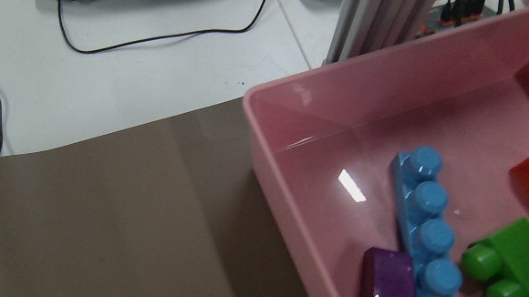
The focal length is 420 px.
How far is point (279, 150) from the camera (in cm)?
38.9
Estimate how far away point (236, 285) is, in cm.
35.1
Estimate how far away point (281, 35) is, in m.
0.569
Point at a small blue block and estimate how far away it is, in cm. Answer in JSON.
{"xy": [422, 200], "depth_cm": 33.9}
